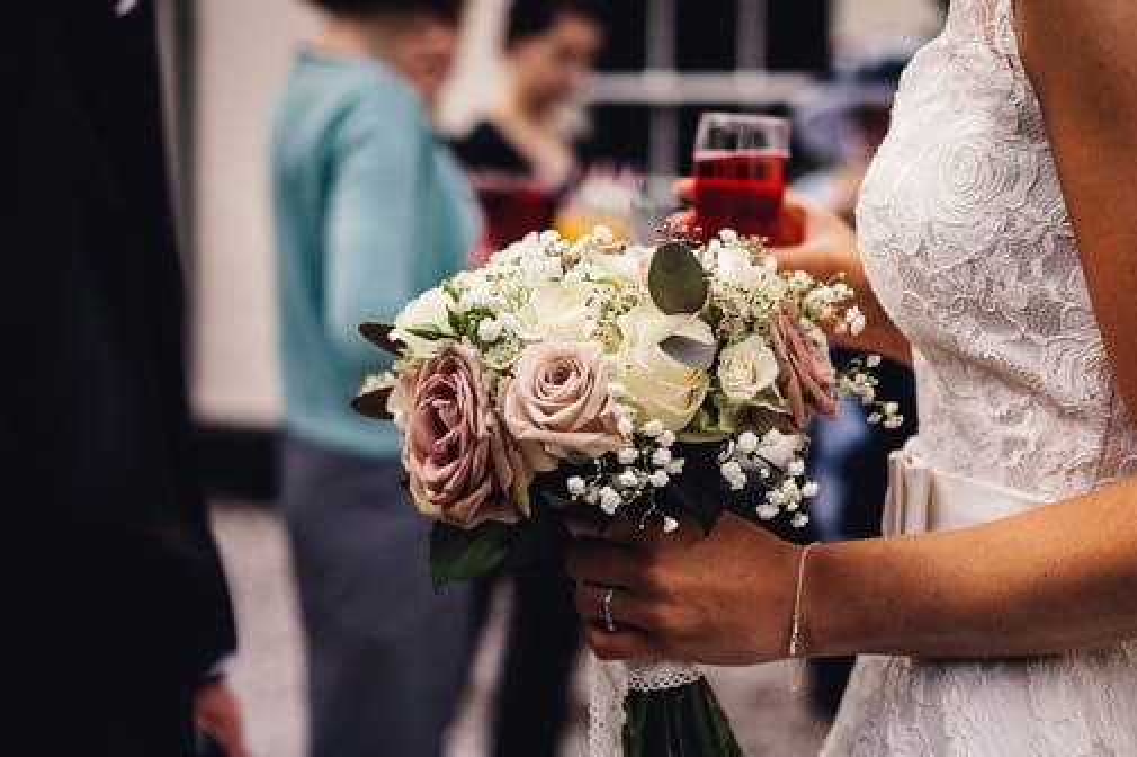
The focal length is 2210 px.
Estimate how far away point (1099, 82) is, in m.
1.09
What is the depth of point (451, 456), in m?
1.15
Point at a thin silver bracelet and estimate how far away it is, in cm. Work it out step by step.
Pixel: (798, 604)
Endpoints: (791, 656), (804, 546)
Size in pixels = sqrt((804 - 791)^2 + (656 - 546)^2) = 111 px
Real size ≈ 6.0 cm
Depth = focal length * real size / size in pixels = 2210 * 6.0 / 111 = 119.5 cm
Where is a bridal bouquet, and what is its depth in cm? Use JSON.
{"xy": [620, 444], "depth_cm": 113.1}
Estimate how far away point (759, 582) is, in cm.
119.3
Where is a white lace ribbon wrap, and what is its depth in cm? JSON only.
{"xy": [613, 731], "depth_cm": 127.9}
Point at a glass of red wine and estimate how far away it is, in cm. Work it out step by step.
Pixel: (739, 172)
Endpoints: (732, 228), (746, 113)
Size in pixels = sqrt((746 - 732)^2 + (228 - 113)^2) = 116 px
Real size ≈ 7.1 cm
Depth = focal length * real size / size in pixels = 2210 * 7.1 / 116 = 135.3 cm
